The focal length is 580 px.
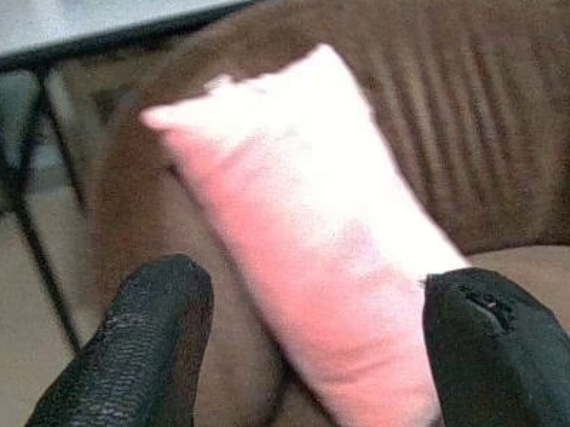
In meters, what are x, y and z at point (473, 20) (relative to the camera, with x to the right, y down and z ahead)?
(0.239, -0.244, 0.760)

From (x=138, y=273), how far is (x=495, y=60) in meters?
0.757

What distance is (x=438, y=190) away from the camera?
30.23 inches

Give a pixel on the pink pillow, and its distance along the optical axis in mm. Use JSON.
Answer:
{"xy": [302, 218], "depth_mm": 527}

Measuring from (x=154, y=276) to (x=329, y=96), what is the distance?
54.9cm

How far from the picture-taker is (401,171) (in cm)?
75.5

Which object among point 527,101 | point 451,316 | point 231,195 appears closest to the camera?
point 451,316

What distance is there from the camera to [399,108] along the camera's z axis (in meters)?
0.750

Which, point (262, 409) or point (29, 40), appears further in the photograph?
point (29, 40)

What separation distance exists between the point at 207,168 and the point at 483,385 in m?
0.460

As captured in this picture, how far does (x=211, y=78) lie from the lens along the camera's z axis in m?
0.678

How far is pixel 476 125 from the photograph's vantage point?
2.488 feet

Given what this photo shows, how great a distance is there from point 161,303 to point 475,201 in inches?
29.66

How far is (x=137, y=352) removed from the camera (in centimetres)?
6.7

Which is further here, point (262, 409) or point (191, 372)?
point (262, 409)

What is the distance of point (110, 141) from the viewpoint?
0.617m

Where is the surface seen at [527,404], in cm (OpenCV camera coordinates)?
(2.7, 2.2, 6.5)

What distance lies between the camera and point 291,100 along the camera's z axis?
56.2cm
